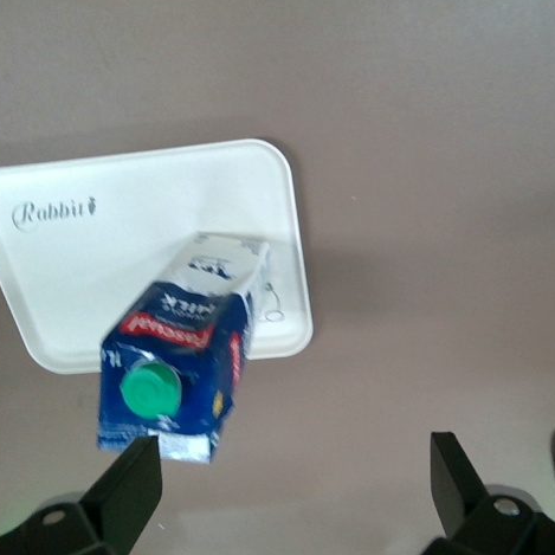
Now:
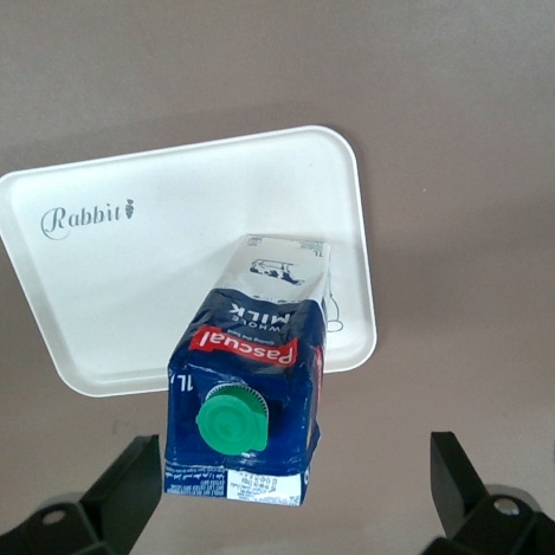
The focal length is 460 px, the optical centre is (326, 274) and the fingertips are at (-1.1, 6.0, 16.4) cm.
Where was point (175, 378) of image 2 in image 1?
[107, 356]
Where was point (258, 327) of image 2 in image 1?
[186, 315]
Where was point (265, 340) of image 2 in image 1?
[188, 326]
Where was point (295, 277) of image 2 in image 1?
[228, 273]
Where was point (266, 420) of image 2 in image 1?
[178, 391]
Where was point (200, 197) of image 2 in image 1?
[154, 197]
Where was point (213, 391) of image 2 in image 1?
[136, 367]
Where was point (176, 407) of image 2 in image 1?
[107, 380]
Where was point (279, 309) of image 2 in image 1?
[207, 300]
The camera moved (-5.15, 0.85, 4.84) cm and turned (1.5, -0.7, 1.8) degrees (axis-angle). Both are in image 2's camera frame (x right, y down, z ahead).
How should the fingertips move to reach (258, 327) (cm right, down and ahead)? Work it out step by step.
In image 1: (186, 315)
Lens distortion: small
With the camera's turn undone = (186, 315) rotated by (-1.5, 0.7, -1.8) degrees = (193, 331)
Disparity in x = 193 − 258 = -65 px
Pixels from centre = 193 − 326 = -133 px
Depth = (focal length × move right − pixels from centre × move ahead) / disparity = (460 × (-5.15) − (-133) × 4.84) / (-65) = (-2369 − (-643.72)) / (-65) = -1725.28 / (-65) = 26.5 cm
Right of the camera = (x − centre x) × depth / focal length = (258 − 326) × 26.5 / 460 = -3.9 cm
Down from the camera = (y − centre y) × depth / focal length = (327 − 274) × 26.5 / 460 = 3.1 cm
Offset = (right, down, depth) − fingertips = (-3.9, 3.1, 26.5) − (-1.1, 6.0, 16.4) = (-2.8, -2.9, 10.1) cm
Between the fingers? no
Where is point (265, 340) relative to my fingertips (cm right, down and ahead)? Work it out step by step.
In image 1: (188, 326)
Lens distortion: small
With the camera's turn undone = (188, 326) rotated by (-1.5, 0.7, -1.8) degrees = (196, 342)
Disparity in x = 196 − 265 = -69 px
Pixels from centre = 196 − 326 = -130 px
Depth = (focal length × move right − pixels from centre × move ahead) / disparity = (460 × (-5.15) − (-130) × 4.84) / (-69) = (-2369 − (-629.2)) / (-69) = -1739.8 / (-69) = 25.2 cm
Right of the camera = (x − centre x) × depth / focal length = (265 − 326) × 25.2 / 460 = -3.3 cm
Down from the camera = (y − centre y) × depth / focal length = (340 − 274) × 25.2 / 460 = 3.6 cm
Offset = (right, down, depth) − fingertips = (-3.3, 3.6, 25.2) − (-1.1, 6.0, 16.4) = (-2.2, -2.4, 8.8) cm
Between the fingers? no
